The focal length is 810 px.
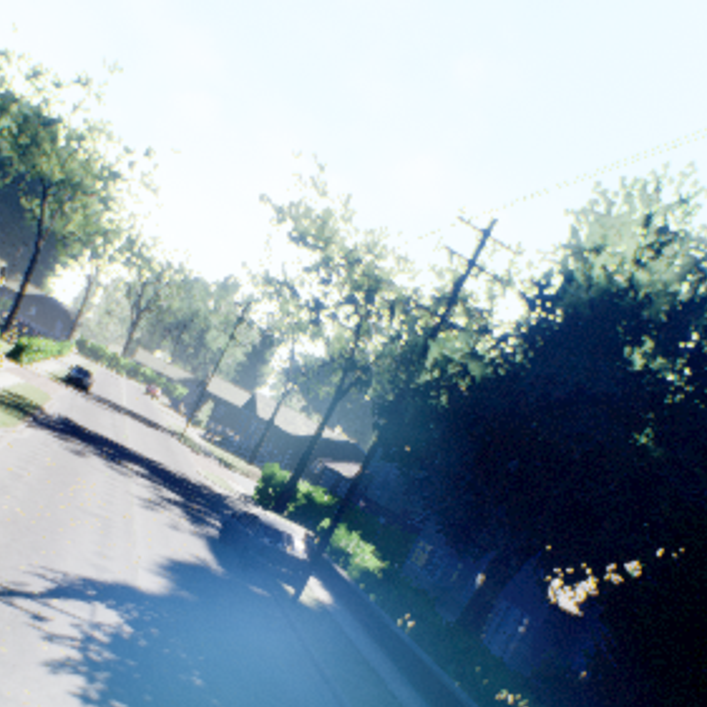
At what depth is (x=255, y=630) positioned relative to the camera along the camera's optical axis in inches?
690

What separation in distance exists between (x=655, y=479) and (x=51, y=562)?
16.0 meters

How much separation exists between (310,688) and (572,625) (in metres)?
19.4

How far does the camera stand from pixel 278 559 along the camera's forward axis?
76.2 ft

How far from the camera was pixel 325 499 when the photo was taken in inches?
1830

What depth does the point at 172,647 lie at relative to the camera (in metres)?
13.4

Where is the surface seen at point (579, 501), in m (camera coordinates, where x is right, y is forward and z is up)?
(5.93, 21.71, -4.10)

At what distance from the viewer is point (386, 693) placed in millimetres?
17514

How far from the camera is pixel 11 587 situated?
12314mm

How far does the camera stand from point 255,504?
42855 mm

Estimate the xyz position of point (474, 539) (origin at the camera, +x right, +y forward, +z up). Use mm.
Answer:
(3257, 21925, -5222)

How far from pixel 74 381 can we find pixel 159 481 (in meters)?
27.9

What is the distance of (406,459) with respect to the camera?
25.2 m

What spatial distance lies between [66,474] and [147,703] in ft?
49.5

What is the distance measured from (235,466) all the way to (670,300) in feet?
158

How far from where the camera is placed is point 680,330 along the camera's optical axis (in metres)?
19.8

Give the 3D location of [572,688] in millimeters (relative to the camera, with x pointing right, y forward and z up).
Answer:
(4959, 17807, -7675)
